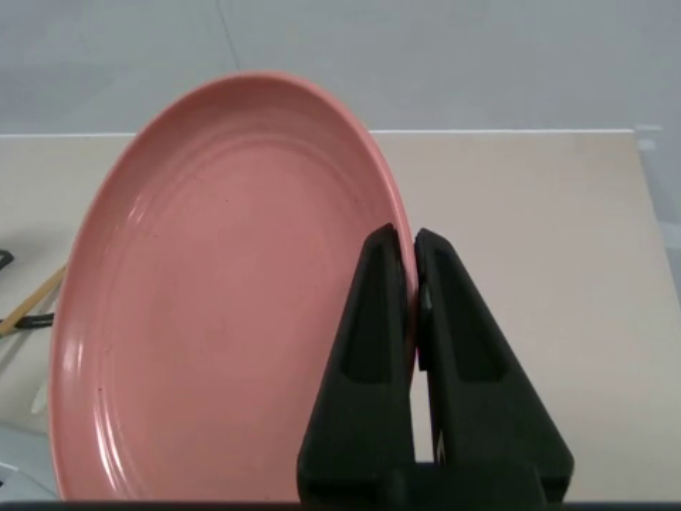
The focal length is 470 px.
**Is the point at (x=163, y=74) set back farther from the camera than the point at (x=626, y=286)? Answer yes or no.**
yes

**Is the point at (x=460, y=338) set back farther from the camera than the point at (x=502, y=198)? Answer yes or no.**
no

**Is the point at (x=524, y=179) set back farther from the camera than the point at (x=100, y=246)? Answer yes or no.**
yes

